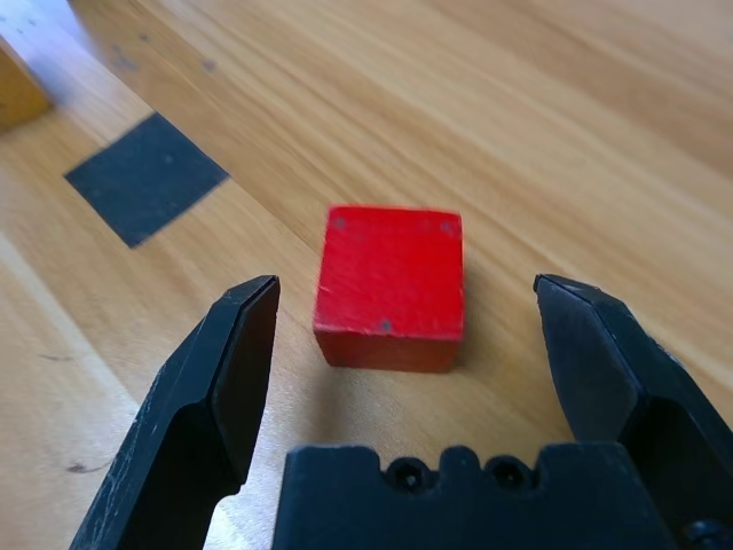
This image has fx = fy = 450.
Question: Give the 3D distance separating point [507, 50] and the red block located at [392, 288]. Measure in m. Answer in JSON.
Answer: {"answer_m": 0.154}

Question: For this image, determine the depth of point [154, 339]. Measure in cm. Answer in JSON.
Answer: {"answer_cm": 15.5}

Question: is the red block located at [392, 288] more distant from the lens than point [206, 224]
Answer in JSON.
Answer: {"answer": false}

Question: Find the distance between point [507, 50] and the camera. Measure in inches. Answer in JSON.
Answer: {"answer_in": 8.2}

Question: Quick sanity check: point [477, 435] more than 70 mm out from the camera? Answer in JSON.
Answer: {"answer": true}

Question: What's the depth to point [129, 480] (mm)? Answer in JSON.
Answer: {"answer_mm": 65}

